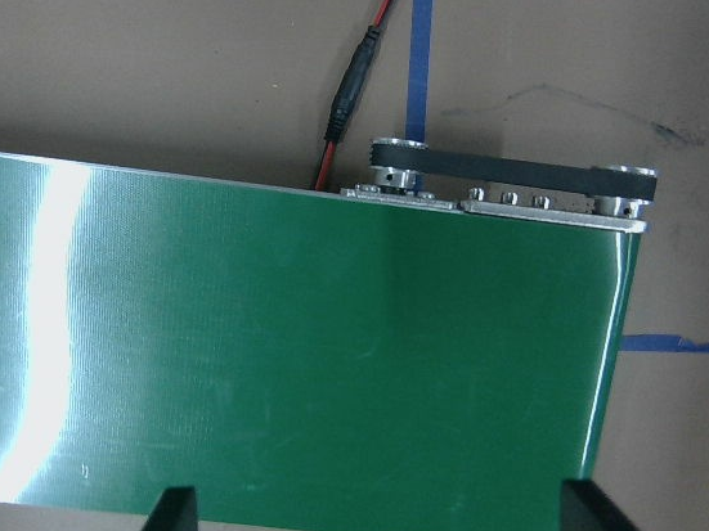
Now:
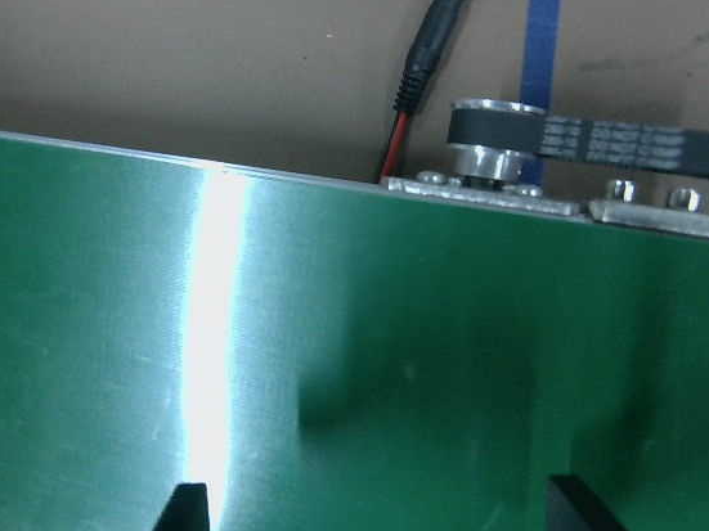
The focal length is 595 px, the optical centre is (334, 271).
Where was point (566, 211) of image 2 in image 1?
[450, 207]
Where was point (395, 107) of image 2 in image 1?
[325, 137]
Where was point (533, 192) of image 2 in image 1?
[429, 196]
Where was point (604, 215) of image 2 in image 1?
[471, 208]
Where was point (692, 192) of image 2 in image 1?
[514, 194]
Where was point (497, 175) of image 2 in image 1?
[402, 185]
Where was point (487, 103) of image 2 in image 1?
[394, 140]
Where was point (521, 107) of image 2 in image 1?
[415, 143]
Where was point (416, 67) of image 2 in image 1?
[339, 111]
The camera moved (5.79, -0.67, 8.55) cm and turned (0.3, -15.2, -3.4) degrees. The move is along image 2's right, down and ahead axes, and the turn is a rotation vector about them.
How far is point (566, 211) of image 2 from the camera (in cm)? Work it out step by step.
Same point in image 1: (450, 207)
Lens distortion: small
Without the rotation = (450, 207) rotated by (-0.3, 15.2, 3.4) degrees = (631, 217)
Disparity in x = 631 - 566 = 65 px
Pixels from centre = 631 - 334 = 297 px
Depth = (focal length × move right - pixels from centre × move ahead) / disparity = (595 × 5.79 - 297 × 8.55) / 65 = (3445.05 - 2539.35) / 65 = 905.7 / 65 = 13.9 cm
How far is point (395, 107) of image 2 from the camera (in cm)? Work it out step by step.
Same point in image 1: (325, 137)
Lens distortion: small
Without the rotation = (325, 137) rotated by (-0.3, 15.2, 3.4) degrees = (494, 140)
Disparity in x = 494 - 395 = 99 px
Pixels from centre = 494 - 334 = 160 px
Depth = (focal length × move right - pixels from centre × move ahead) / disparity = (595 × 5.79 - 160 × 8.55) / 99 = (3445.05 - 1368) / 99 = 2077.05 / 99 = 21.0 cm
